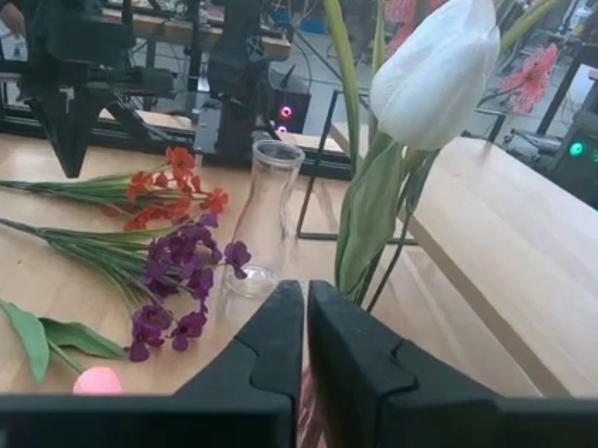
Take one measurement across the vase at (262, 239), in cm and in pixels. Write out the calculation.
Physical size ≈ 14.7 cm
Endpoints: (251, 295), (283, 143)
Size in the image = √((283 - 251)² + (295 - 143)²) = 155 px
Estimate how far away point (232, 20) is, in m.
0.596
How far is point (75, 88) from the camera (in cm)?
37.3
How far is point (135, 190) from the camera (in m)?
0.502
